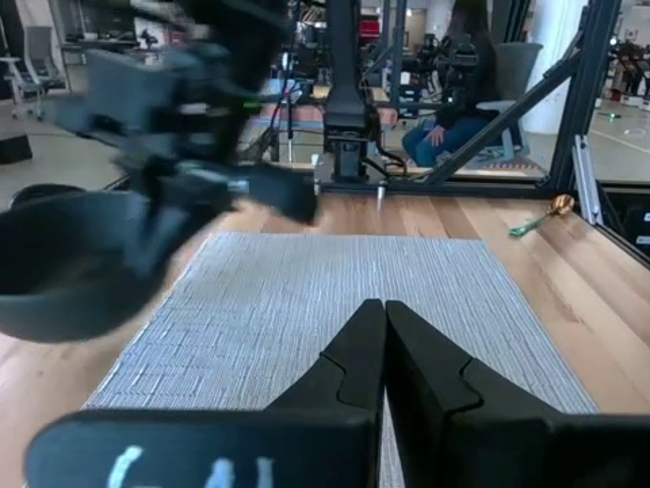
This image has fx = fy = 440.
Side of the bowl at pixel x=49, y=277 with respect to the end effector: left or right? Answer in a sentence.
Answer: To center on the bowl at pixel x=49, y=277, the arm must translate left.
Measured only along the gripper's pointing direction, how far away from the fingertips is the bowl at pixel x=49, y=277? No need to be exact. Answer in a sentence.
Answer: Along the tool axis, the bowl at pixel x=49, y=277 sits beyond the tool tip by 21 cm.
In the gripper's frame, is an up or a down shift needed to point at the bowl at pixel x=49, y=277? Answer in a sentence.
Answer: To aim directly at the bowl at pixel x=49, y=277, the end effector must shift, in its own frame, down.
